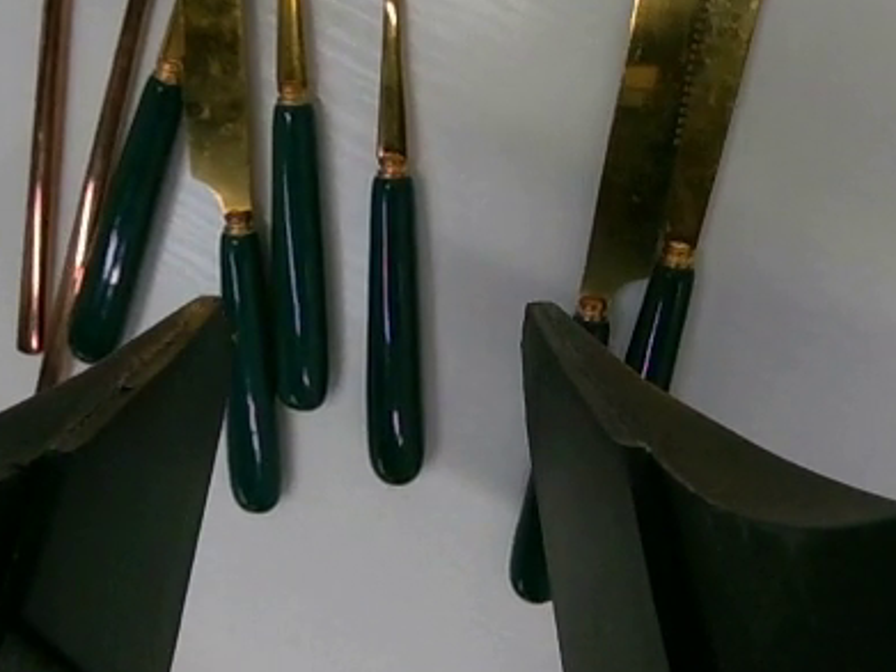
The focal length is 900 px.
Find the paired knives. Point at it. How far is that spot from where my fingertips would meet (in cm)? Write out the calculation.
Where the fingertips would meet: at (372, 320), depth ≈ 14.9 cm
Paired knives: at (713, 5), depth ≈ 19.6 cm
Forward = object depth − fingertip depth = 19.6 − 14.9 = 4.7 cm
Right of the fingertips ≈ 7.3 cm
Down from the fingertips ≈ -6.3 cm
Total distance = √(forward² + right² + down²) = √(4.7² + 7.3² + (-6.3)²) = 10.7 cm
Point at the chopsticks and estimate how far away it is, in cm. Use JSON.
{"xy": [63, 5], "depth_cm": 22.6}
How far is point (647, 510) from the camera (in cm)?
7.3
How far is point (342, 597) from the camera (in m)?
0.26
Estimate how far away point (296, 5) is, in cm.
21.2
